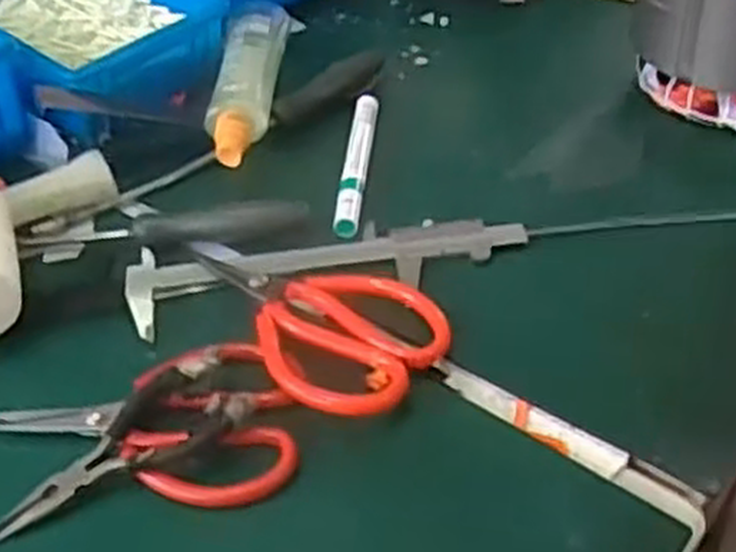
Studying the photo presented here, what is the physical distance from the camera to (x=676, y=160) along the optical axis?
628 millimetres

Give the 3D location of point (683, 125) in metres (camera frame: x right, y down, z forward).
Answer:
(0.208, -0.099, 0.648)

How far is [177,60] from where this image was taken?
2.288ft

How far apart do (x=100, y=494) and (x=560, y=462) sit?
0.214 m

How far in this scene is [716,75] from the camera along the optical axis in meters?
0.641

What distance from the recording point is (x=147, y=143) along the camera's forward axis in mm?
696

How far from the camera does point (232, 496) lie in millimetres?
459

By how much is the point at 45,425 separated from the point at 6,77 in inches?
10.25

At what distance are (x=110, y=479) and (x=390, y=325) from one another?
0.160 metres

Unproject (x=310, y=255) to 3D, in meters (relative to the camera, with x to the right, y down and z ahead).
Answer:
(-0.033, -0.012, 0.565)

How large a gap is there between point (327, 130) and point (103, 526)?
308mm

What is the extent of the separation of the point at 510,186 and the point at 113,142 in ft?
0.906

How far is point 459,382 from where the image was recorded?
0.491 m

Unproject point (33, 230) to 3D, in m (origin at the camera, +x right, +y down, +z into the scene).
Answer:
(-0.203, -0.027, 0.592)

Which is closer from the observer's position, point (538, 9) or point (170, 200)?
point (170, 200)

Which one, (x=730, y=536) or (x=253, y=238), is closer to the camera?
(x=253, y=238)

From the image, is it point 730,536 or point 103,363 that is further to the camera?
point 730,536

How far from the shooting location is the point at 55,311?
54.2 centimetres

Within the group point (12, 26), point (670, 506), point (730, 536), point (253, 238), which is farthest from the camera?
point (730, 536)

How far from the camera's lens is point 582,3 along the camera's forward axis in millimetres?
799

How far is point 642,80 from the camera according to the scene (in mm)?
680

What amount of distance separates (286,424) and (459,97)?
1.031ft

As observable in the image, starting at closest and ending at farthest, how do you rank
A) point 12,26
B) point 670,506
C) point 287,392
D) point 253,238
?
point 670,506 < point 287,392 < point 253,238 < point 12,26
